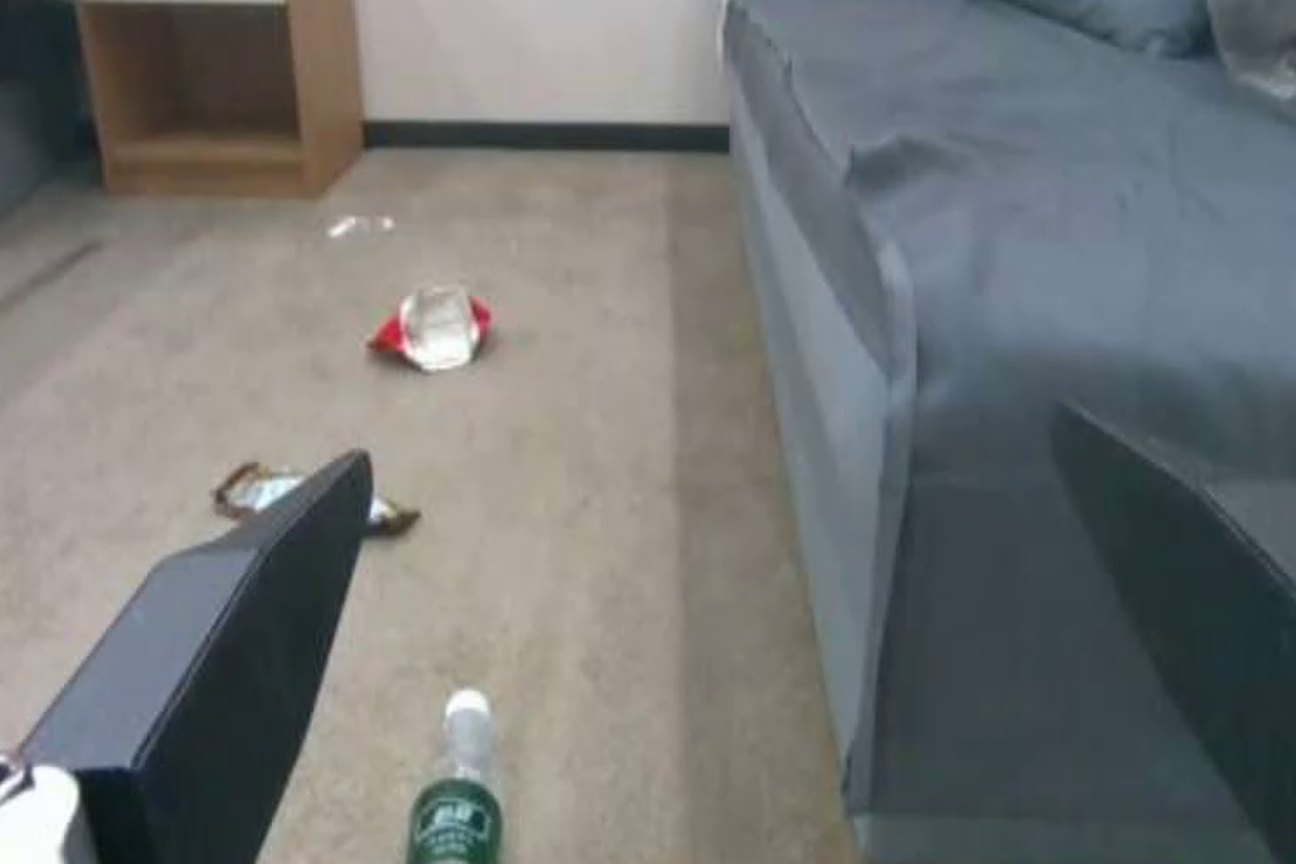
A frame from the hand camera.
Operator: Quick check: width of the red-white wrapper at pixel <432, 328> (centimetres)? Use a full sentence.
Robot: The width across the red-white wrapper at pixel <432, 328> works out to 11.1cm.
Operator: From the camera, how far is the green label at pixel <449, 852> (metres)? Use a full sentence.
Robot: From the viewpoint of this photo, the green label at pixel <449, 852> is 0.480m away.
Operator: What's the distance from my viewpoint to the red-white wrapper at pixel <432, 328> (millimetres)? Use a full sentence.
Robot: The distance from the camera to the red-white wrapper at pixel <432, 328> is 1098mm.
